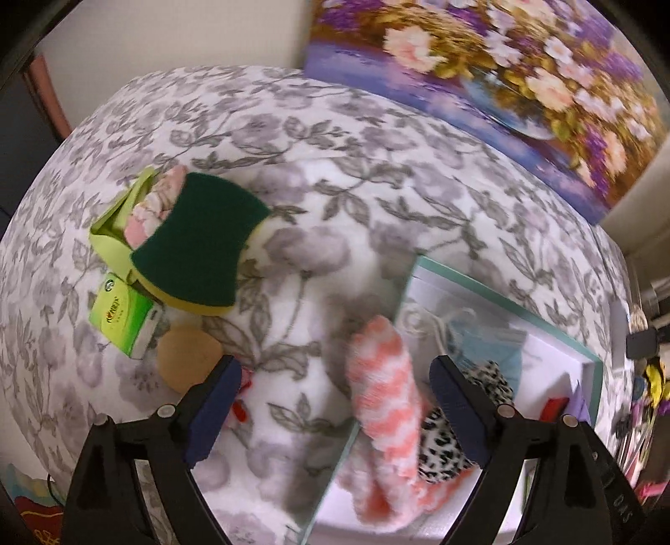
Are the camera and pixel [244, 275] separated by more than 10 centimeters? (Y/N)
Y
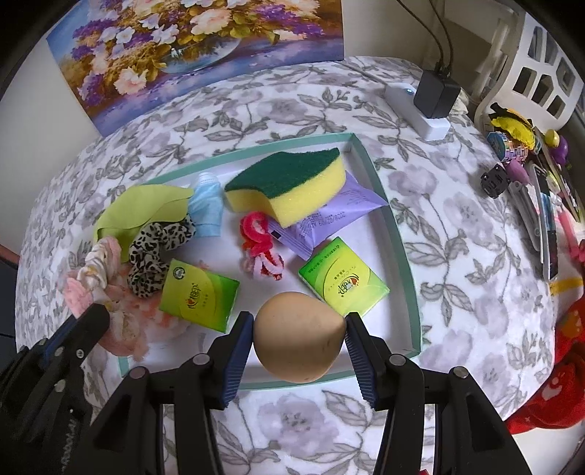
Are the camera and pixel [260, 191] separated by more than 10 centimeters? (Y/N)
Y
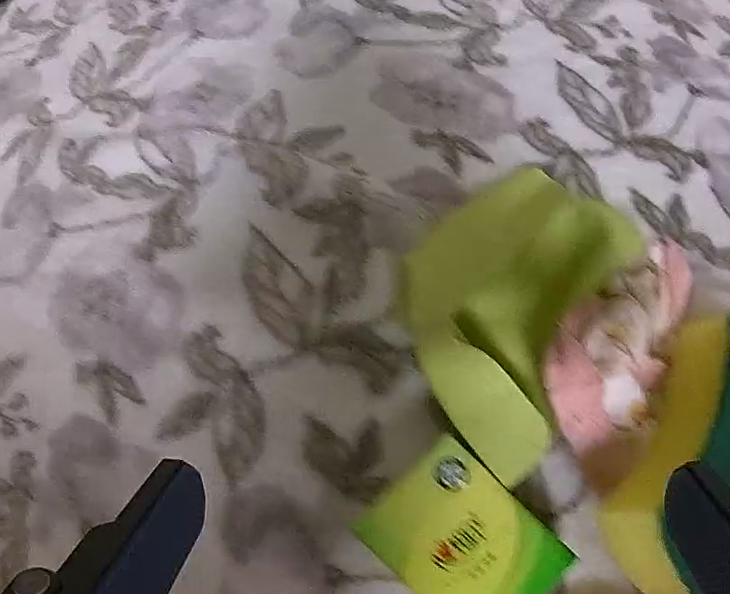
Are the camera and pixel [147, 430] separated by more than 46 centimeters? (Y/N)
N
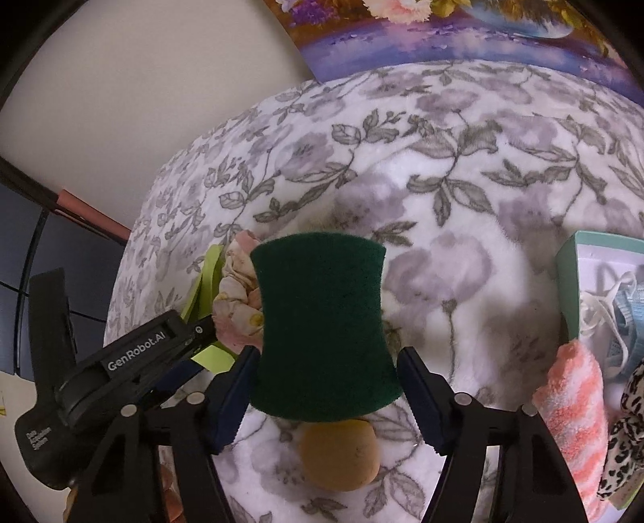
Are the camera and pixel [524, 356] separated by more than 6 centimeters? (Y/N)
Y
